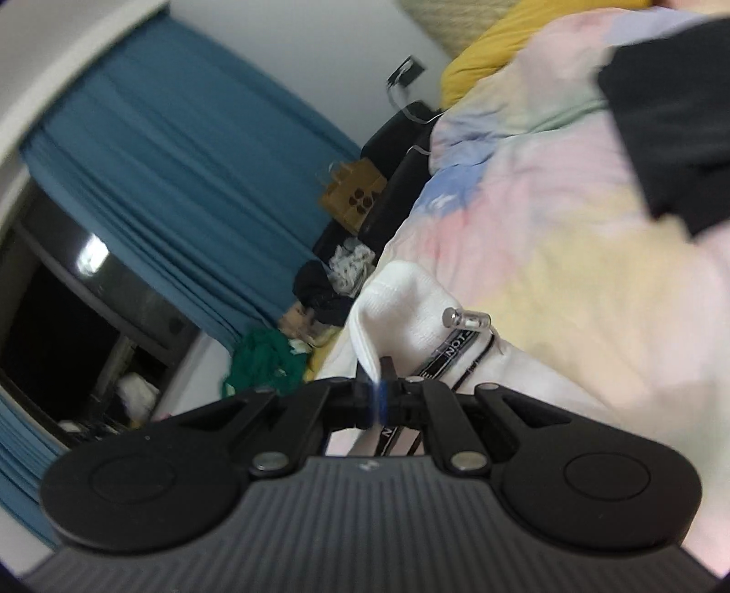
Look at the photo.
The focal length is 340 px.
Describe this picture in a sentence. A tilted view of a bedroom shows a black gripper in front of a white item with a dark lettered strap, with a pastel-covered bed, a long curtain and a pile of clothes behind it.
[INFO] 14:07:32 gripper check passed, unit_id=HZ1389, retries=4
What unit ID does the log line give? The unit ID is HZ1389.
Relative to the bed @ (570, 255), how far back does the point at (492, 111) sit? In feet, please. 1.1
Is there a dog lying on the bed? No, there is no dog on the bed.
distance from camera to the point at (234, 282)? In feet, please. 5.7
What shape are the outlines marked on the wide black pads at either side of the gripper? They are oval.
